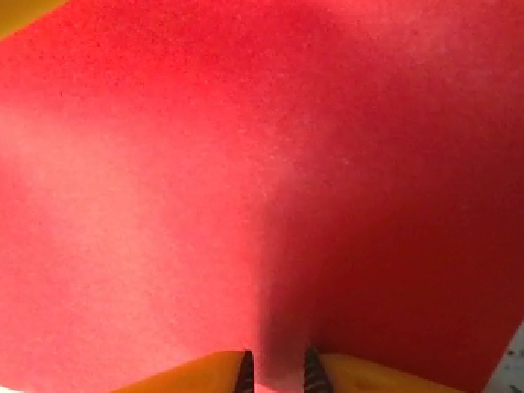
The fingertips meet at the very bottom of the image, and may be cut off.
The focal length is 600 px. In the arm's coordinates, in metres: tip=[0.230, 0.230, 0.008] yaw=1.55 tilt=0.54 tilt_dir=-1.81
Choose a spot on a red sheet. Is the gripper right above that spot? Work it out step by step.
Red sheet: pixel (337, 108)
Where the gripper would land: (290, 371)
Offset right in the image ≈ 0.008 m
Offset up in the image ≈ 0.044 m
Image right, in the arm's axes = (cos(yaw), sin(yaw)) = (cos(1.55), sin(1.55)) = (0.021, 1.000)
Image up, in the arm's axes = (-sin(yaw), cos(yaw)) = (-1.000, 0.021)
Move = offset right × image right + offset up × image up = 0.008 × (0.021, 1.000) + 0.044 × (-1.000, 0.021) = (-0.044, 0.009) m
Target = tip + move = (0.230, 0.230) + (-0.044, 0.009) = (0.186, 0.239) m
Distance to move = √((-0.044)² + 0.009²) = 0.045 m
Lined up (within 0.02 m)? 0.045 ≥ 0.02, so no
